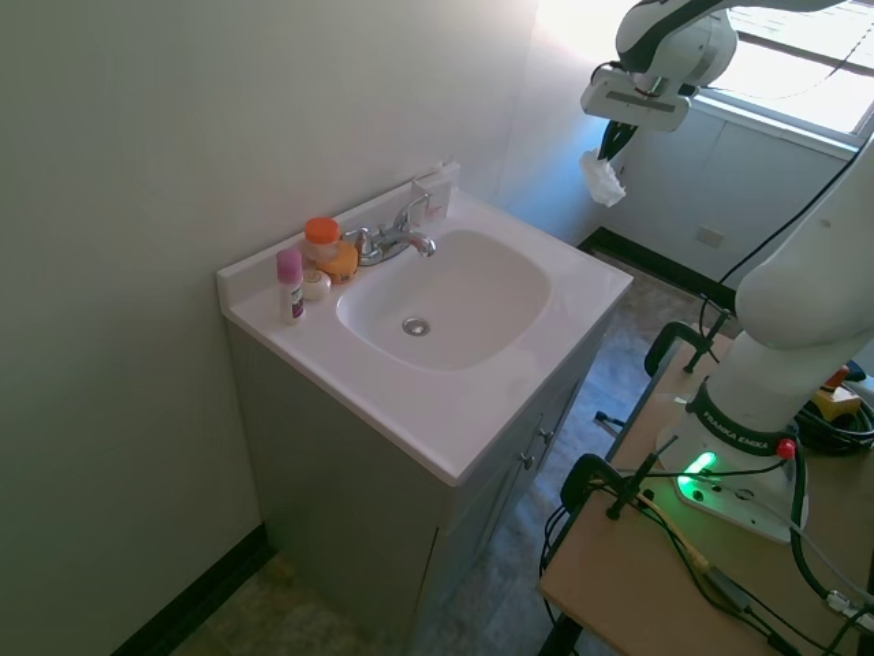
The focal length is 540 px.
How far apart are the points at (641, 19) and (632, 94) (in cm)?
20.3
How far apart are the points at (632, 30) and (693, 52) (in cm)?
9.4
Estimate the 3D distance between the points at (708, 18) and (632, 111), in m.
0.213
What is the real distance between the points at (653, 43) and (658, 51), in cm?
2.0
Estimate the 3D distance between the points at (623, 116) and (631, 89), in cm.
5.2
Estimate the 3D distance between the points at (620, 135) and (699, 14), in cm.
34.0
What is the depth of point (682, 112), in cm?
99.3
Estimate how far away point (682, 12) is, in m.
0.708
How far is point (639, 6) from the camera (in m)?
0.781
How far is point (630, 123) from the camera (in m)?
1.015
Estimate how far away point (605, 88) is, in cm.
94.8
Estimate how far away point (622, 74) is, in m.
0.944
